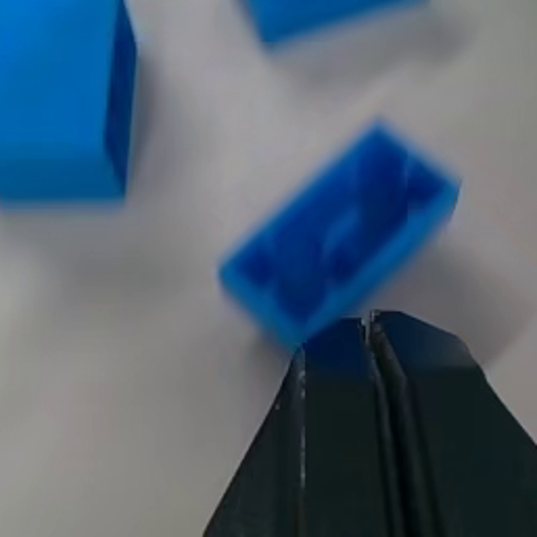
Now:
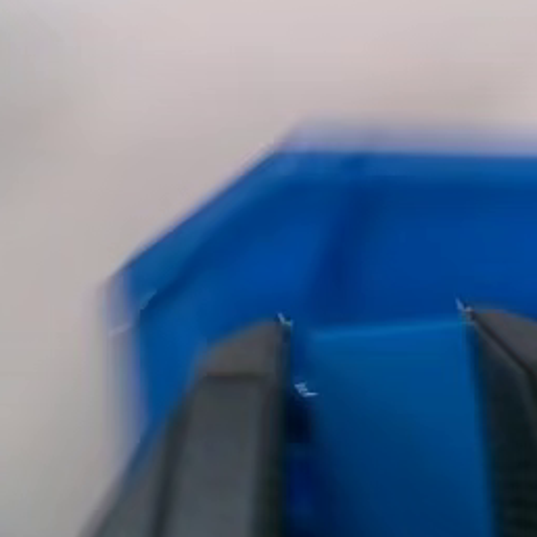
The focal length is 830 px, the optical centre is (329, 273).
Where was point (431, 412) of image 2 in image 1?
moved
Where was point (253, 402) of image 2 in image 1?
on the gripper
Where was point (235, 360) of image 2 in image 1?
on the gripper
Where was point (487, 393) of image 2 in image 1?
on the gripper
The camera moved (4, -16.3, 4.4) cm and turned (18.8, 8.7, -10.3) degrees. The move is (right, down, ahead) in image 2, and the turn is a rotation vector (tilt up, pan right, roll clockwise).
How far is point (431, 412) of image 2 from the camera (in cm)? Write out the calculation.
In image 1: it moved, so can't triangulate
Depth ≈ 9.4 cm
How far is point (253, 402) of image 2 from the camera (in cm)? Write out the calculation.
In image 1: it moves with the camera, so can't triangulate
Depth ≈ 7.1 cm
